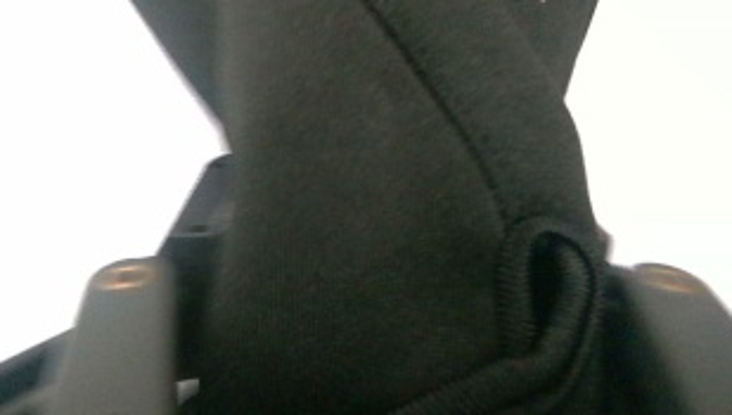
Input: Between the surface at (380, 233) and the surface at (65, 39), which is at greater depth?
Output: the surface at (65, 39)
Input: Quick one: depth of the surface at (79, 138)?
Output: approx. 12.0 cm
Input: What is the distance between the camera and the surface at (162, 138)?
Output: approx. 11.5 cm
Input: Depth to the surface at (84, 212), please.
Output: approx. 11.5 cm
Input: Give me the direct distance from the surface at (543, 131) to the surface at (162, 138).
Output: approx. 8.1 cm
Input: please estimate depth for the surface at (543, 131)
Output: approx. 8.3 cm
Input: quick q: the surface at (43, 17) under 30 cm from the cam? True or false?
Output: true
